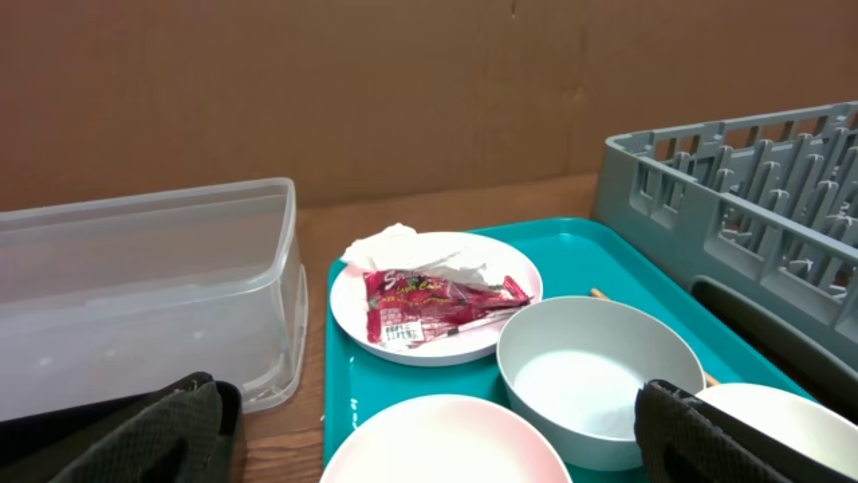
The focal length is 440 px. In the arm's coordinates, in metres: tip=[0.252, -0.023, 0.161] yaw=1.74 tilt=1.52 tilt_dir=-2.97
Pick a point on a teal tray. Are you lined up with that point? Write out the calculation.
Teal tray: pixel (585, 259)
Spot straight below the gripper: below the image
Gap right in the image ~ 0.151 m
Gap up in the image ~ 0.318 m
Image right, in the arm's axes = (cos(yaw), sin(yaw)) = (cos(1.74), sin(1.74)) = (-0.168, 0.986)
Image up, in the arm's axes = (-sin(yaw), cos(yaw)) = (-0.986, -0.168)
Move = gap right * image right + gap up * image up = 0.151 * (-0.168, 0.986) + 0.318 * (-0.986, -0.168) = (-0.339, 0.095) m
Goal = tip + move = (0.252, -0.023) + (-0.339, 0.095) = (-0.087, 0.072) m
Distance to move = sqrt((-0.339)**2 + 0.095**2) = 0.352 m
Lined up (within 0.02 m)? 0.352 >= 0.02, so no
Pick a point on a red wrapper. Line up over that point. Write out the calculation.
Red wrapper: pixel (421, 303)
Spot straight below the gripper: below the image
Gap right in the image ~ -0.013 m
Gap up in the image ~ 0.214 m
Image right, in the arm's axes = (cos(yaw), sin(yaw)) = (cos(1.74), sin(1.74)) = (-0.168, 0.986)
Image up, in the arm's axes = (-sin(yaw), cos(yaw)) = (-0.986, -0.168)
Move = gap right * image right + gap up * image up = -0.013 * (-0.168, 0.986) + 0.214 * (-0.986, -0.168) = (-0.209, -0.049) m
Goal = tip + move = (0.252, -0.023) + (-0.209, -0.049) = (0.043, -0.072) m
Distance to move = sqrt((-0.209)**2 + (-0.049)**2) = 0.215 m
Lined up before moving (within 0.02 m)? 0.215 >= 0.02, so no
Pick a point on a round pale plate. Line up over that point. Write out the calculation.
Round pale plate: pixel (457, 349)
Spot straight below the gripper: below the image
Gap right in the image ~ 0.014 m
Gap up in the image ~ 0.189 m
Image right, in the arm's axes = (cos(yaw), sin(yaw)) = (cos(1.74), sin(1.74)) = (-0.168, 0.986)
Image up, in the arm's axes = (-sin(yaw), cos(yaw)) = (-0.986, -0.168)
Move = gap right * image right + gap up * image up = 0.014 * (-0.168, 0.986) + 0.189 * (-0.986, -0.168) = (-0.189, -0.018) m
Goal = tip + move = (0.252, -0.023) + (-0.189, -0.018) = (0.063, -0.041) m
Distance to move = sqrt((-0.189)**2 + (-0.018)**2) = 0.190 m
Lined up before moving (within 0.02 m)? 0.190 >= 0.02, so no
